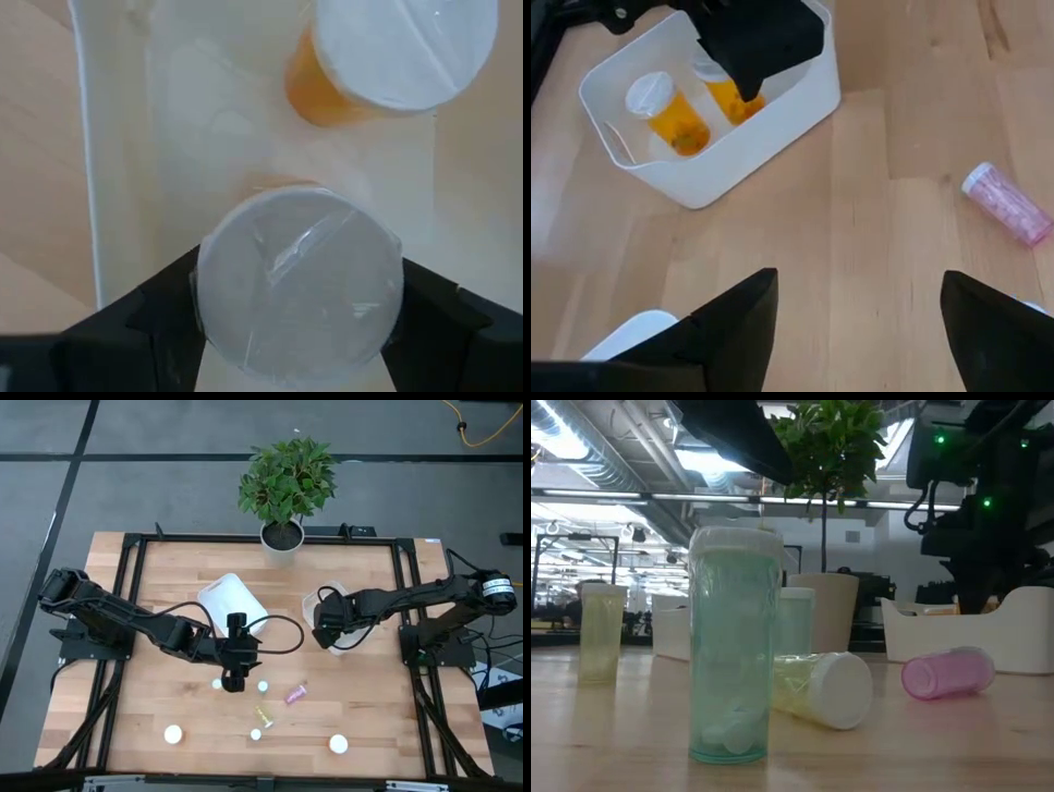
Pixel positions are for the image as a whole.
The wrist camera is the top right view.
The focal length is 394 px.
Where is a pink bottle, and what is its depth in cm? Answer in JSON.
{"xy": [1008, 208], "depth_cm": 26.4}
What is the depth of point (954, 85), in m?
0.342
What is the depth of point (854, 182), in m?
0.323
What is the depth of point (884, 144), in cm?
33.2
